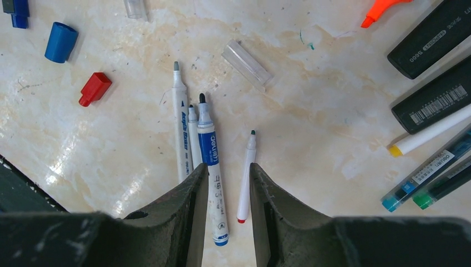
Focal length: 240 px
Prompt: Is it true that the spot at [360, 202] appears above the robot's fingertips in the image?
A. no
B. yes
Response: A

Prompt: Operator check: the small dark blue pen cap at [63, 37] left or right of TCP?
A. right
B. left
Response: B

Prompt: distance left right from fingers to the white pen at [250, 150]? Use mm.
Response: Right: 17 mm.

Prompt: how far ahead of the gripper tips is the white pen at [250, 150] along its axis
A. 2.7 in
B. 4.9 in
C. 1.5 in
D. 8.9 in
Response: C

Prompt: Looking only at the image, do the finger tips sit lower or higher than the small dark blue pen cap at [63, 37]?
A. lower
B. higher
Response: A

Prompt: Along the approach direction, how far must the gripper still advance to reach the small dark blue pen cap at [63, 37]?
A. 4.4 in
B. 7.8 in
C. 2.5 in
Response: A

